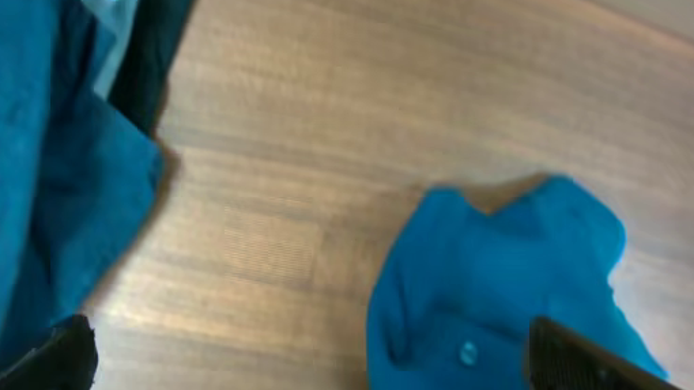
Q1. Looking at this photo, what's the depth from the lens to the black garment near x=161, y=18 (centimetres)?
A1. About 32 centimetres

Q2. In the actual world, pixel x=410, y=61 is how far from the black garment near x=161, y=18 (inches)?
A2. About 8 inches

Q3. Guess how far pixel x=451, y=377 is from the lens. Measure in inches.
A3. About 13 inches

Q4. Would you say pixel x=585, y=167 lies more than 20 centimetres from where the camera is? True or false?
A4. True

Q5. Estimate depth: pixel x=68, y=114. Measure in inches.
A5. About 10 inches

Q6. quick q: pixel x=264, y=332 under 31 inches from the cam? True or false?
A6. True

